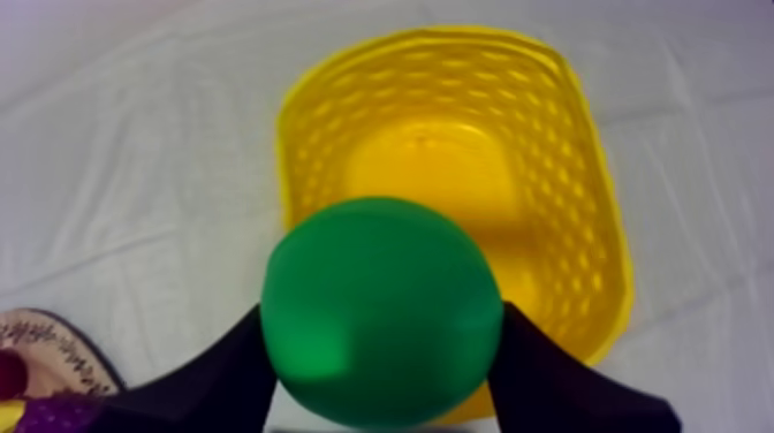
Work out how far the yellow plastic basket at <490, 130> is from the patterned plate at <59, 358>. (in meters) approx. 0.416 m
